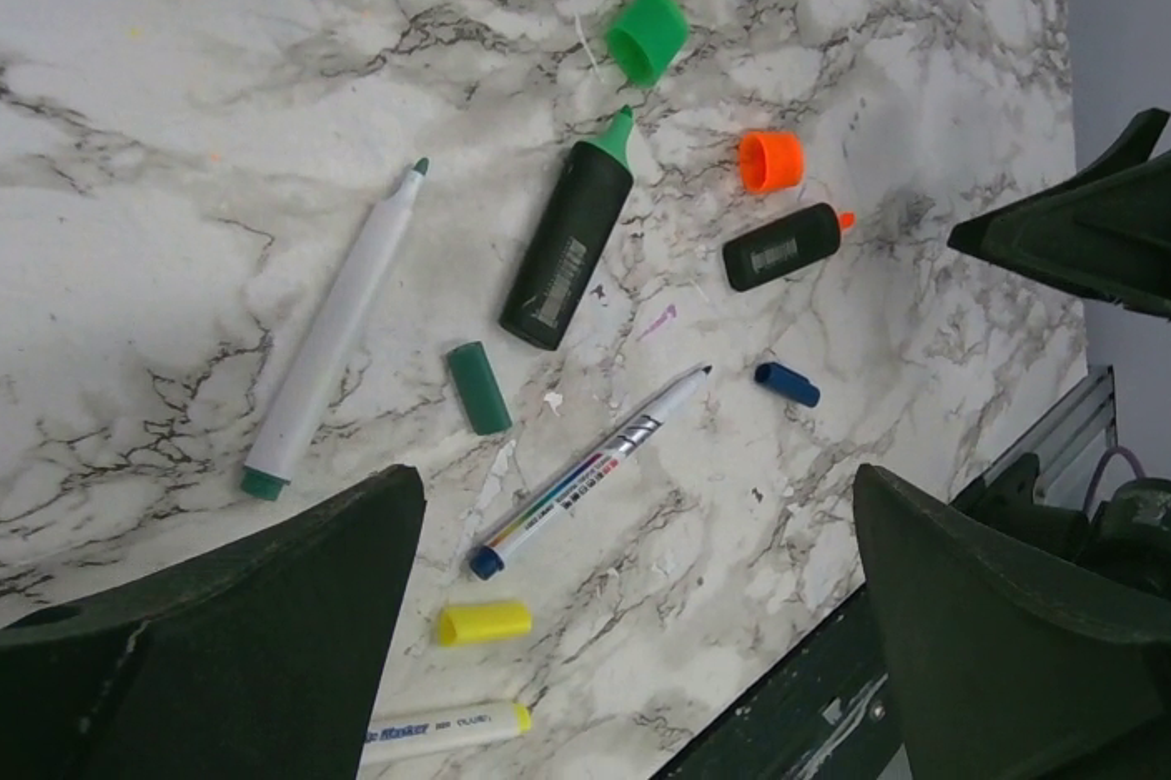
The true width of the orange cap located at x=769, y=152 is 3.2 centimeters.
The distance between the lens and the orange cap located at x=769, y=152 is 33.0 centimeters.
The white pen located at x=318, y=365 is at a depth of 20.5 centimeters.
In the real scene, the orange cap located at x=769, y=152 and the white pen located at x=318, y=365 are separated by 21.7 centimeters, point to point.
